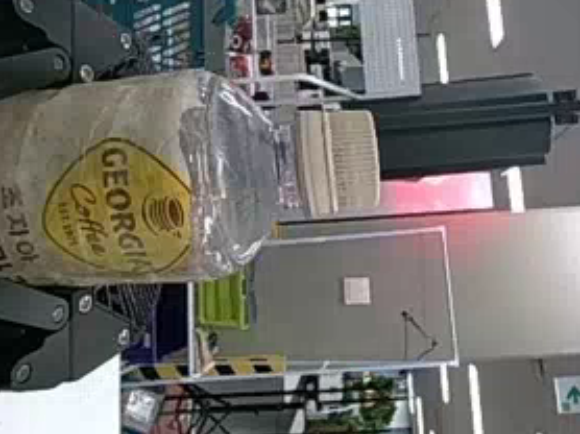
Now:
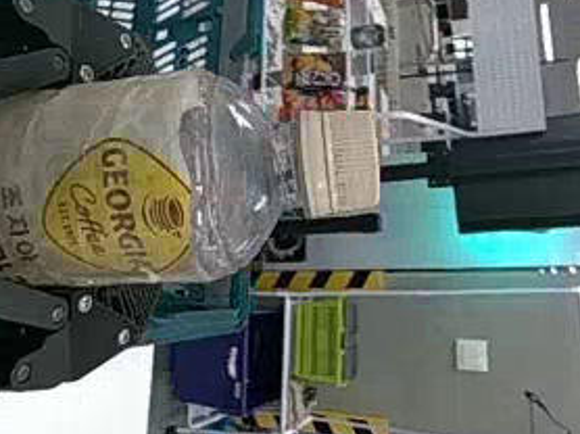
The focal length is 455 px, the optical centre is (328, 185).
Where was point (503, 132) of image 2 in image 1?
[387, 95]
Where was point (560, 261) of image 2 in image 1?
[421, 208]
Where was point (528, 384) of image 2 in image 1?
[404, 307]
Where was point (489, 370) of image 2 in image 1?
[371, 302]
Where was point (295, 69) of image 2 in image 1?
hidden
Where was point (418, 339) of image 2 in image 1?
[310, 281]
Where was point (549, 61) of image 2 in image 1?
[414, 35]
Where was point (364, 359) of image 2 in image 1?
[262, 305]
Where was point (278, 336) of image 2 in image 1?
[180, 290]
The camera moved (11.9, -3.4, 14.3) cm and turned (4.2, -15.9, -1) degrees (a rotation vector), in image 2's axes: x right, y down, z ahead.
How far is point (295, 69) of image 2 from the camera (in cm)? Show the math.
Match in image 1: hidden, so can't triangulate
Depth ≈ 154.9 cm
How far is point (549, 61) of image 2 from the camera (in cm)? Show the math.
Match in image 1: (414, 35)
Lens distortion: small
With the camera's turn undone = (414, 35) rotated by (-4.2, 15.9, 1) degrees = (555, 61)
Shift in x = 555 - 549 = 6 px, too small to triangulate
Depth ≈ 591.0 cm
